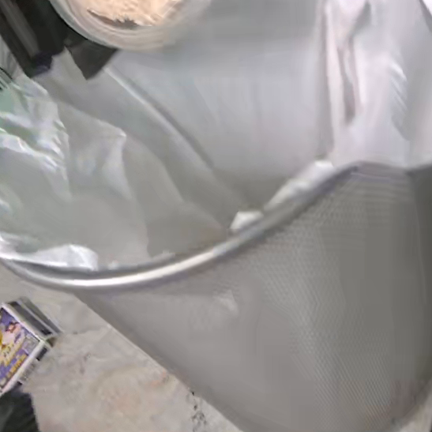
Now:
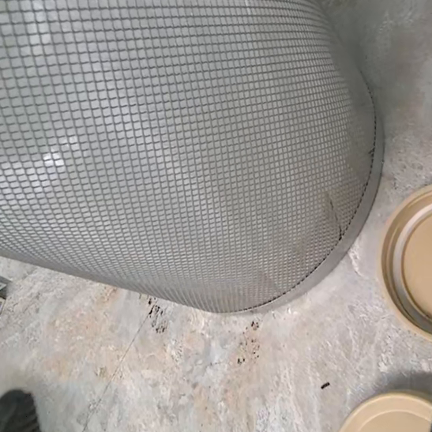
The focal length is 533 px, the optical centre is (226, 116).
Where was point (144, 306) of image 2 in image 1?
[190, 408]
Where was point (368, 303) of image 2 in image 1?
out of view
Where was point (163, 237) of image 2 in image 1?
[277, 385]
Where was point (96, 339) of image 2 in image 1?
[137, 423]
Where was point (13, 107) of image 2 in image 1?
[249, 280]
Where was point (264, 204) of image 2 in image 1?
[354, 382]
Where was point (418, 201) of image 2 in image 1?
out of view
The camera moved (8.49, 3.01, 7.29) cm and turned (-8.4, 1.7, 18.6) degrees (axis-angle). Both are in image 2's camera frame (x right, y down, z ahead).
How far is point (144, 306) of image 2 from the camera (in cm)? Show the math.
Match in image 1: (190, 408)
Lens distortion: small, but non-square pixels can throw off triangulation
Depth by eye ≈ 41.8 cm
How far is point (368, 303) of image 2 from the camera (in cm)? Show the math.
Match in image 1: out of view, so can't triangulate
Depth by eye ≈ 32.3 cm
